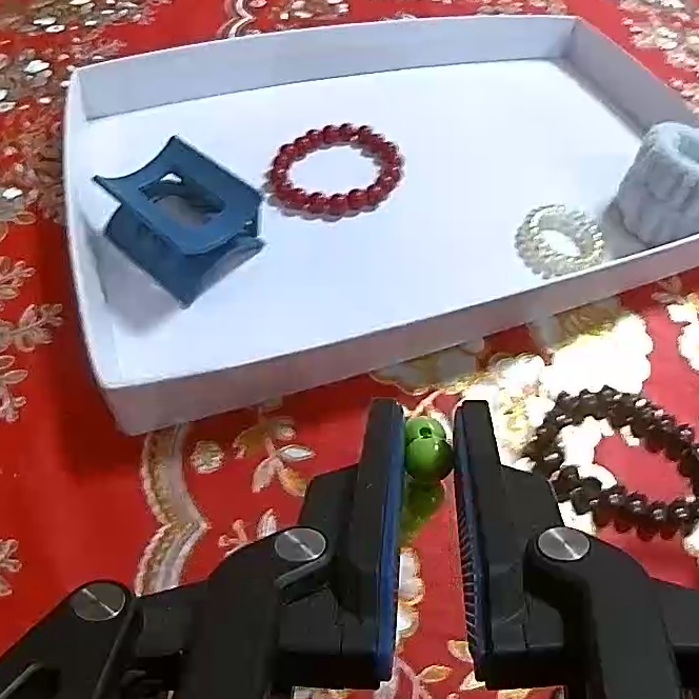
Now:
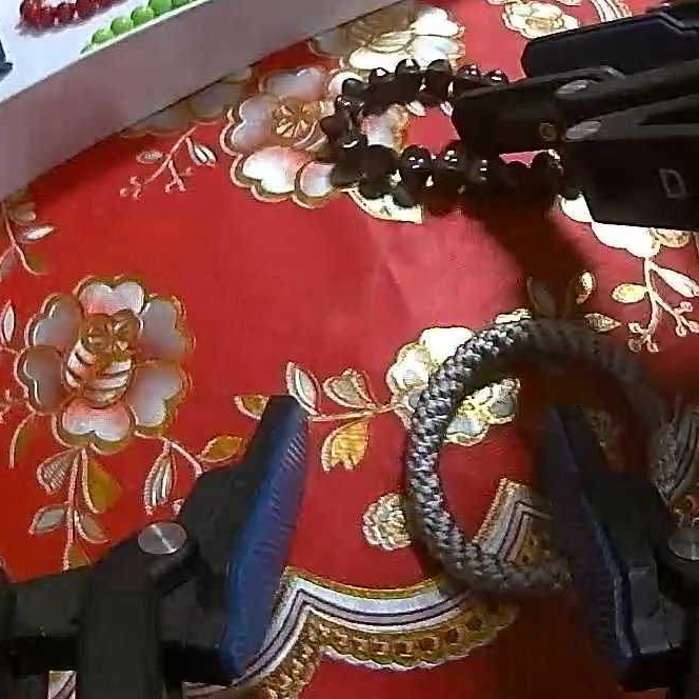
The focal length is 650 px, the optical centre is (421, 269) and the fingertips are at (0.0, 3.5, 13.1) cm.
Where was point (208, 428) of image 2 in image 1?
[428, 658]
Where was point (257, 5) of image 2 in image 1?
[506, 309]
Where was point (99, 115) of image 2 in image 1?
[355, 363]
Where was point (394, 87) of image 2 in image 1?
[594, 408]
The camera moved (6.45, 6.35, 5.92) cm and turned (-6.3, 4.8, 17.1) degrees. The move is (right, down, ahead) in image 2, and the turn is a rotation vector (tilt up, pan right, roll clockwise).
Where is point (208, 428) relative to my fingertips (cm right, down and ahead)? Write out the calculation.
In image 1: (428, 658)
Lens distortion: too large to triangulate
Estimated depth ≈ 13.0 cm
Right of the camera ≈ -4.5 cm
Down from the camera ≈ 3.4 cm
From the fingertips = (right, down, depth) - fingertips = (-4.5, 3.4, 13.0) - (0.0, 3.5, 13.1) = (-4.5, -0.1, -0.1) cm
Would closing now pinch that exact spot? maybe
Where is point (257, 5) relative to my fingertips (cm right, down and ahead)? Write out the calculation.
In image 1: (506, 309)
Lens distortion: too large to triangulate
Estimated depth ≈ 19.2 cm
Right of the camera ≈ -5.3 cm
Down from the camera ≈ -8.5 cm
From the fingertips = (right, down, depth) - fingertips = (-5.3, -8.5, 19.2) - (0.0, 3.5, 13.1) = (-5.3, -12.0, 6.1) cm
Would closing now pinch that exact spot? no
